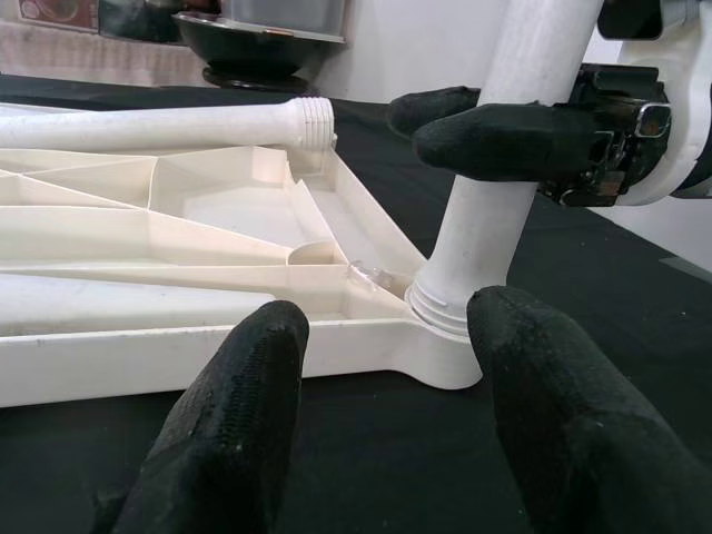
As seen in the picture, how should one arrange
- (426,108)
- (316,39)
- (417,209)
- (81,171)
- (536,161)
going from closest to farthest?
(536,161), (426,108), (81,171), (417,209), (316,39)

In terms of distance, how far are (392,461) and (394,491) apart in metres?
0.01

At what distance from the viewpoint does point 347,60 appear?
105.2 centimetres

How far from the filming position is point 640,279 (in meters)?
0.43

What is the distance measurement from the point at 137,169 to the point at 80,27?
3.086 feet

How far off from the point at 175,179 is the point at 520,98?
293 millimetres

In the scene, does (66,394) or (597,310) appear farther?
(597,310)

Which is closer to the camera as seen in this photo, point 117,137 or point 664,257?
point 117,137

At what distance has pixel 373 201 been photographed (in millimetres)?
363

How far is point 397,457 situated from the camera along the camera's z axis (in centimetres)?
20.9

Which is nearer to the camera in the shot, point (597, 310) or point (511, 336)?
point (511, 336)

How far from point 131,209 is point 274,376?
9.25 inches

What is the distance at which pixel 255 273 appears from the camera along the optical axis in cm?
23.7

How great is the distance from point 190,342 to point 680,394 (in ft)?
0.97

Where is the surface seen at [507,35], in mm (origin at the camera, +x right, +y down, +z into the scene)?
(64, -97, 193)

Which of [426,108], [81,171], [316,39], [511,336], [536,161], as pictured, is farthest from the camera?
[316,39]

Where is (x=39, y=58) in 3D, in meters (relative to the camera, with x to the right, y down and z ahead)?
(-0.694, -0.458, 1.026)

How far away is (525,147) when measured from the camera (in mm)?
174

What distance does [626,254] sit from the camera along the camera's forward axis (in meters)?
0.48

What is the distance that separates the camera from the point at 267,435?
6.7 centimetres

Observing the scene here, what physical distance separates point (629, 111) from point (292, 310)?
0.16 m

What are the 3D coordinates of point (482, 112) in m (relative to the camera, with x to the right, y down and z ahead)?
(0.048, -0.058, 0.174)

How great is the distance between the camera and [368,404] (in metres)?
0.23
